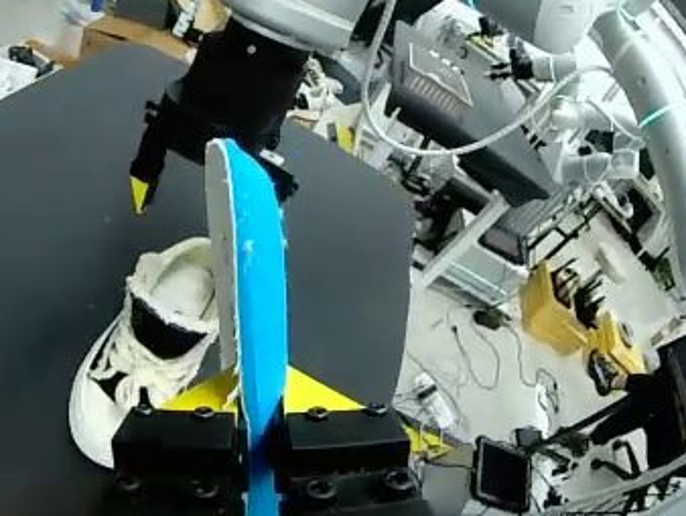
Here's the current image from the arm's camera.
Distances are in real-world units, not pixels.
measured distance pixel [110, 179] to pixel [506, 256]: 1.80 metres
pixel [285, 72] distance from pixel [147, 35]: 1.26 metres
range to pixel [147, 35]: 1.18 metres
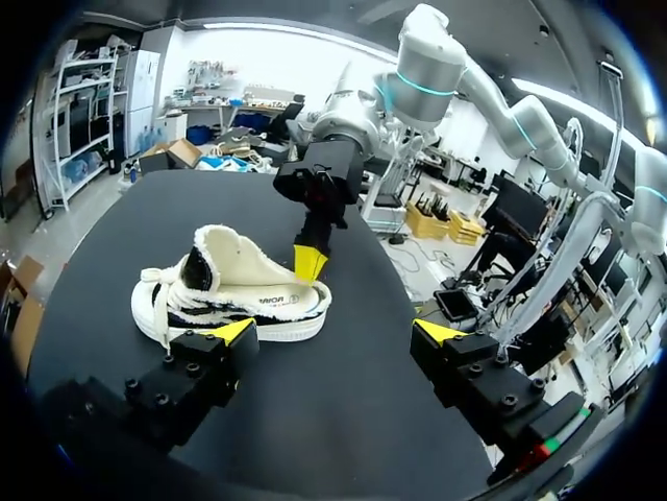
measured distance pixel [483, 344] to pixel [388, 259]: 0.39 metres
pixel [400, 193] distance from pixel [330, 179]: 2.00 metres
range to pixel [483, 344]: 0.06 metres
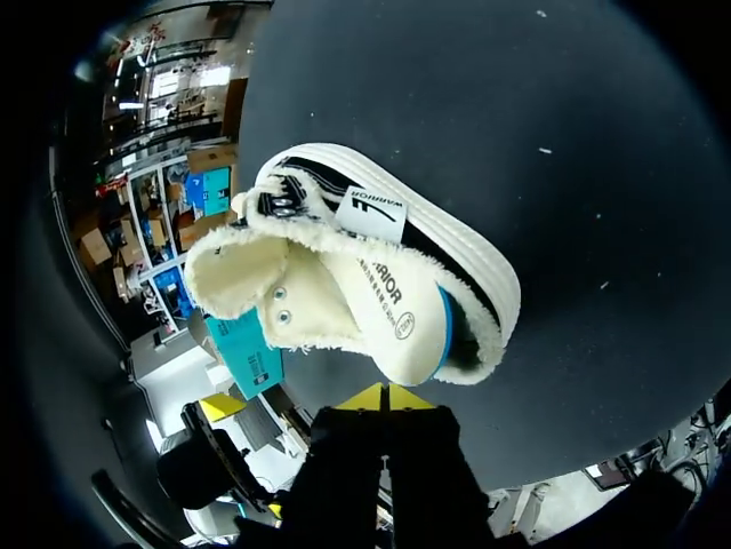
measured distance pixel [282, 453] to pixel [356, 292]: 3.01 metres
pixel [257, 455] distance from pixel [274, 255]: 3.07 metres
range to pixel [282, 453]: 2.18 metres
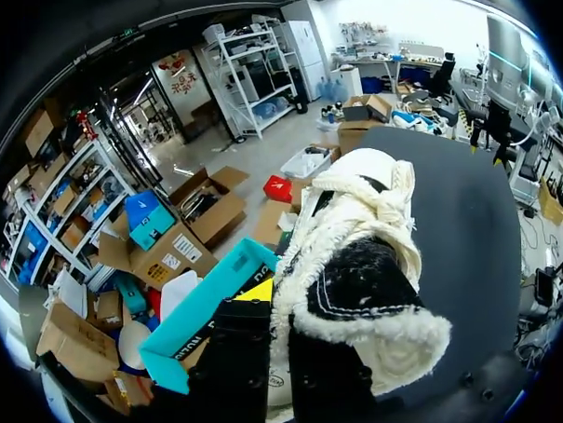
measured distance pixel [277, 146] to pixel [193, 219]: 1.59 metres
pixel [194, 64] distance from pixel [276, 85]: 1.45 metres
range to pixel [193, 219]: 1.57 metres
